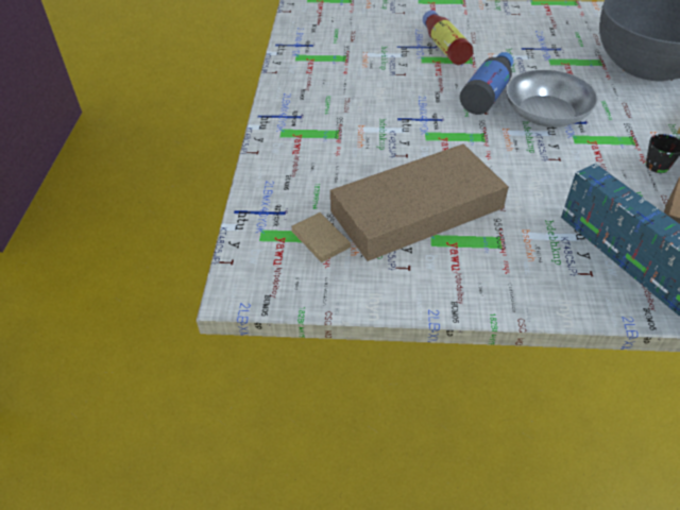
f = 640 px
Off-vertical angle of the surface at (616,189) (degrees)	90
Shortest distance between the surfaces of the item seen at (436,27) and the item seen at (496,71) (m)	0.046
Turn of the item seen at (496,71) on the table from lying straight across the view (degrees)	60
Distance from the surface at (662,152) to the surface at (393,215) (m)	0.393
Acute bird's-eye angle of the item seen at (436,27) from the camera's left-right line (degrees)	71
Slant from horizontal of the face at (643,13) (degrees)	68
